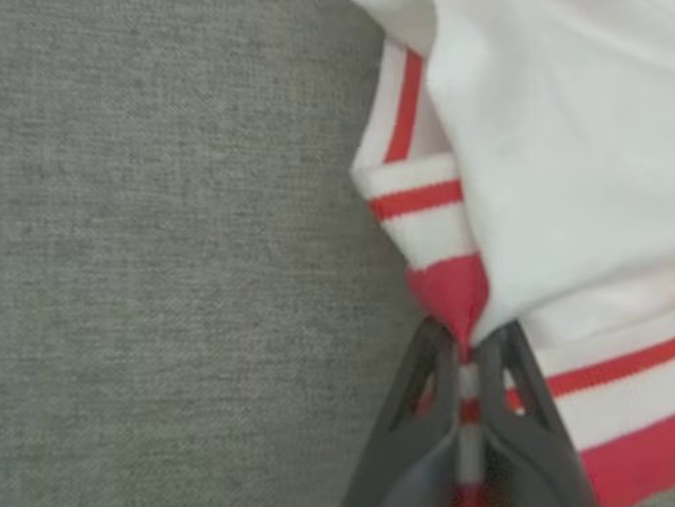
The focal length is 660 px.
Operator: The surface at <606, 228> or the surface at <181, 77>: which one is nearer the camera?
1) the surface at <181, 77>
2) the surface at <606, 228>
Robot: 2
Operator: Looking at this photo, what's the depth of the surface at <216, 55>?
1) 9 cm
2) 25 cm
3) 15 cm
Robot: 3
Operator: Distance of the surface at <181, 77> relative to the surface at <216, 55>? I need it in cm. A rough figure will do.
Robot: 1 cm
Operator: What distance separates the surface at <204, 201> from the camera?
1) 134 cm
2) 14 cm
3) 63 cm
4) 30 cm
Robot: 2
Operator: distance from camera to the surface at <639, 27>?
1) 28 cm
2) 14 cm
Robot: 2
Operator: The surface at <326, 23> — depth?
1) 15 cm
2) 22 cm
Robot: 1
